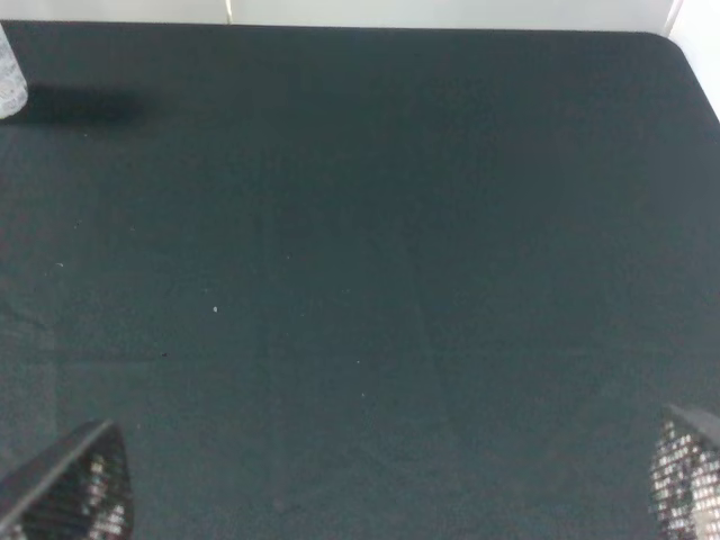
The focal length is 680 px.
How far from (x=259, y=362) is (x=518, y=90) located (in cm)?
33.2

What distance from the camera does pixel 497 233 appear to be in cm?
49.0

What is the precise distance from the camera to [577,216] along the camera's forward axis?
19.81 inches

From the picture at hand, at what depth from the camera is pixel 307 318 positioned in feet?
1.437

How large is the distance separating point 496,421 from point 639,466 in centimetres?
8.2

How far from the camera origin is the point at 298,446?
38.6cm

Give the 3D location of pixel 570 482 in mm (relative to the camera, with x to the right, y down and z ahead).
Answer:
(115, 117, 383)

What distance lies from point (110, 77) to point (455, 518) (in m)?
0.435

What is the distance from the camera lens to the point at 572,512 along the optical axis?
37.2cm

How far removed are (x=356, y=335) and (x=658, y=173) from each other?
0.279m

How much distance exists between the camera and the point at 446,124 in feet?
1.825

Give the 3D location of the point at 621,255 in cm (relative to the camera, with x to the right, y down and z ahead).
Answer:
(18.1, -1.0, 48.3)

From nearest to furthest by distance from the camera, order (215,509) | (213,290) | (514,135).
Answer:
(215,509) → (213,290) → (514,135)

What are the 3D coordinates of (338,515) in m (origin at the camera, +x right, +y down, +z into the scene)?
(-0.013, 0.129, 0.364)

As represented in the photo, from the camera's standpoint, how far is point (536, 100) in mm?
579

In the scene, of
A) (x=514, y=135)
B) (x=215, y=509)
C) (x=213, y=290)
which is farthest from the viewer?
(x=514, y=135)

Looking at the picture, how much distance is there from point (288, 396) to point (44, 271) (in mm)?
184

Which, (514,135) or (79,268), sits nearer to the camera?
(79,268)

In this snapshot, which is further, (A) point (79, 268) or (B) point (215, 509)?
(A) point (79, 268)

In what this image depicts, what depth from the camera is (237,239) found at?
47.4 centimetres

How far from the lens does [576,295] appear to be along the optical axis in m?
0.460

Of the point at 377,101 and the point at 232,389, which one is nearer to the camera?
the point at 232,389

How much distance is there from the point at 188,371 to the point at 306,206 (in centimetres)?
15.1
